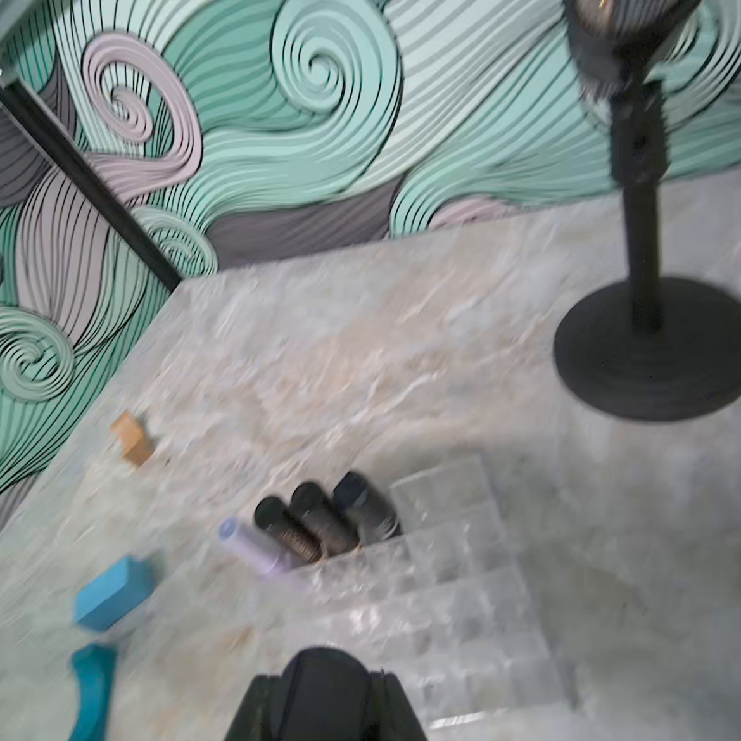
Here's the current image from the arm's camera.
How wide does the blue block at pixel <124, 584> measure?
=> 3.7 centimeters
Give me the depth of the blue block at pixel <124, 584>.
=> 34.1 centimeters
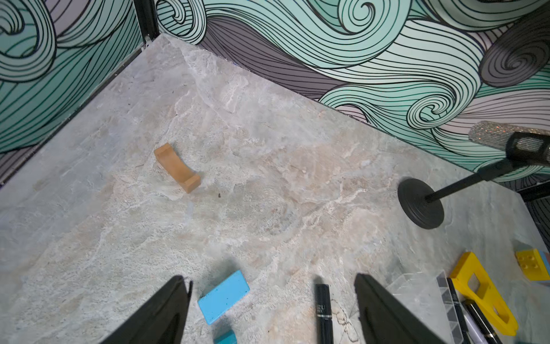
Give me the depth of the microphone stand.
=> 42.5 centimeters
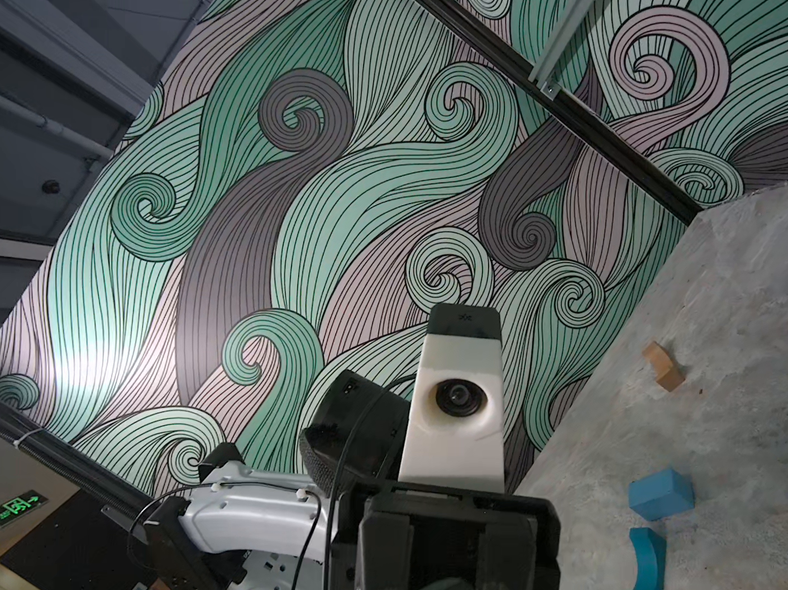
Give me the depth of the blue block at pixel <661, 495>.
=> 36.8 centimeters
